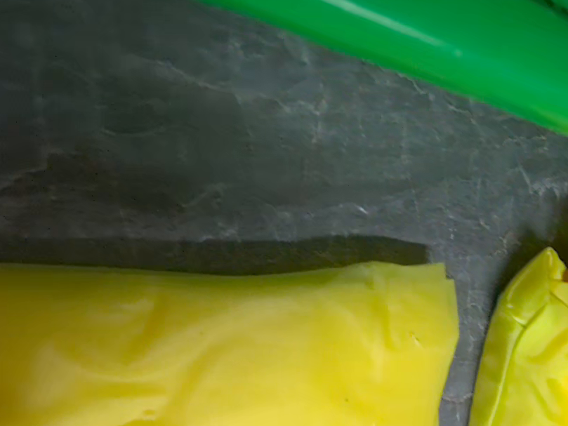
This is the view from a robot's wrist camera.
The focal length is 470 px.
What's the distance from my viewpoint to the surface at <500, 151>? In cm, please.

21.2 cm.

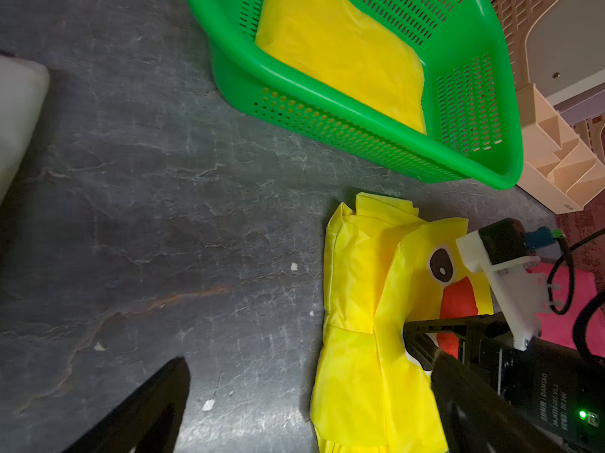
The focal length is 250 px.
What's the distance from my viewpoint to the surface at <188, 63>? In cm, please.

22.5 cm.

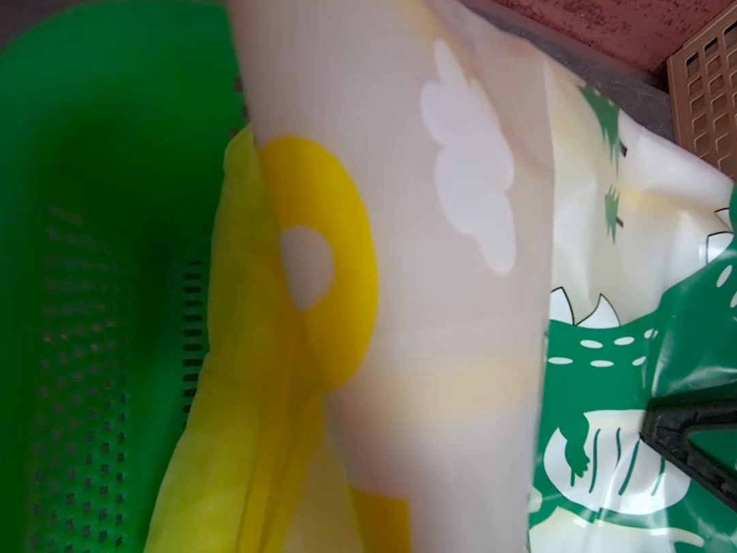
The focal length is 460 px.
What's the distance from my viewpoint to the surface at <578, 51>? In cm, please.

42.2 cm.

